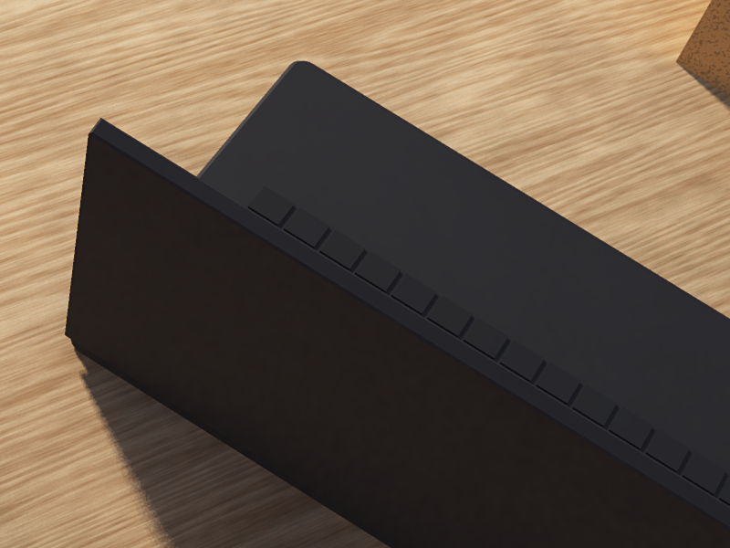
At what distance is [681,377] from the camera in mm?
1182

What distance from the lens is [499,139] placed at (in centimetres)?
126.0

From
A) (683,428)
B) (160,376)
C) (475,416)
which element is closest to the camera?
(475,416)

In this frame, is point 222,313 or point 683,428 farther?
point 683,428

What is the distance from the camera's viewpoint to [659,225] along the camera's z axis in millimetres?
1257

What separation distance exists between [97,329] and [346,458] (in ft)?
0.39

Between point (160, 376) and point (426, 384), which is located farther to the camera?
point (160, 376)

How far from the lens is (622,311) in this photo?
3.926ft

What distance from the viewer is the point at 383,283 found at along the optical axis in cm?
116.0

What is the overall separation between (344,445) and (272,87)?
0.25 metres

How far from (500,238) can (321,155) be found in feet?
0.30

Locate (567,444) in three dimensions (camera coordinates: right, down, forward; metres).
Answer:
(0.071, 0.060, 0.908)

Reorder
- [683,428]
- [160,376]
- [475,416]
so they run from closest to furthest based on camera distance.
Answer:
[475,416], [160,376], [683,428]

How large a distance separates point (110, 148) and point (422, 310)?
276 mm

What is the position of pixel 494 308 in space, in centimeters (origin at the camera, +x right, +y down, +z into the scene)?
(5.9, 1.6, 117.3)

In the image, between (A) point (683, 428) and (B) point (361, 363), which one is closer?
(B) point (361, 363)

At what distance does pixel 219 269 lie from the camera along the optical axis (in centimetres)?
94.9

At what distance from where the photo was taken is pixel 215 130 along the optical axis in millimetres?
1205

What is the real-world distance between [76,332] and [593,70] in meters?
0.35

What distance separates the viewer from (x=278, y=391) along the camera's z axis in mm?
1013

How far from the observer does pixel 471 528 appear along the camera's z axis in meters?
1.02

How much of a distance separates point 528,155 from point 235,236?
0.37m

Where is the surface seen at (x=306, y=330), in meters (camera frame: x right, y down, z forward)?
(-0.022, 0.021, 0.951)
